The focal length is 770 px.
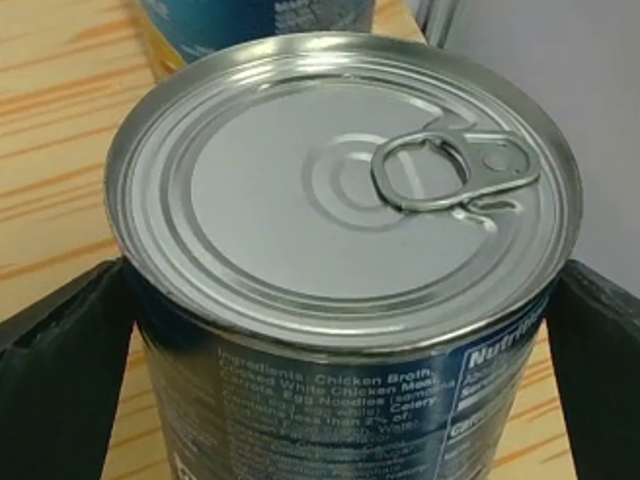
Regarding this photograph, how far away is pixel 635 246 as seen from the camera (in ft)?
1.852

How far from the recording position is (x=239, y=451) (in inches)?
5.21

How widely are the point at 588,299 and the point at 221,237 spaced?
59mm

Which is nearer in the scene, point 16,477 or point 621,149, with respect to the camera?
point 16,477

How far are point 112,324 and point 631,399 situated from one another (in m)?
0.085

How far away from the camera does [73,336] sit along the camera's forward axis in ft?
0.389

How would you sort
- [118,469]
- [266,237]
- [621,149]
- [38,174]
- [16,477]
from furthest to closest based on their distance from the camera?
[621,149] > [38,174] > [118,469] > [266,237] > [16,477]

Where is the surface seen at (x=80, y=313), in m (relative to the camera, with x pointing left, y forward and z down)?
(0.037, 0.122, 0.011)

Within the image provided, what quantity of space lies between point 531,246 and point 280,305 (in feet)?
0.136

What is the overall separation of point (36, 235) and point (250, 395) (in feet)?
0.551

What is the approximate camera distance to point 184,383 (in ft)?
0.427

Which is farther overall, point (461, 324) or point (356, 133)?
point (356, 133)

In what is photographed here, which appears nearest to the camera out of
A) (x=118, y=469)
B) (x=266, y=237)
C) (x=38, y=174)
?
(x=266, y=237)

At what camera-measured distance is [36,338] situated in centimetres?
10.6

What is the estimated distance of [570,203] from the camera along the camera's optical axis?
0.417 feet

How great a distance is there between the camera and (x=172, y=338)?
12.4 centimetres

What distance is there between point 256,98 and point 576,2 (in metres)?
0.457

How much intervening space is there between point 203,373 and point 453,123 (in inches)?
2.40

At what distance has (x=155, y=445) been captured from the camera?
23.8cm

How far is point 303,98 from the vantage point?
0.140m

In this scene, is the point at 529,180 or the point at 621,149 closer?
the point at 529,180

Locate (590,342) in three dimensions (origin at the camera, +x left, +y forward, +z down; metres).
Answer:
(-0.043, 0.121, 0.016)

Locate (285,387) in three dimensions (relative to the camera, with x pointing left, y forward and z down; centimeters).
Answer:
(0.5, 11.7, 2.2)
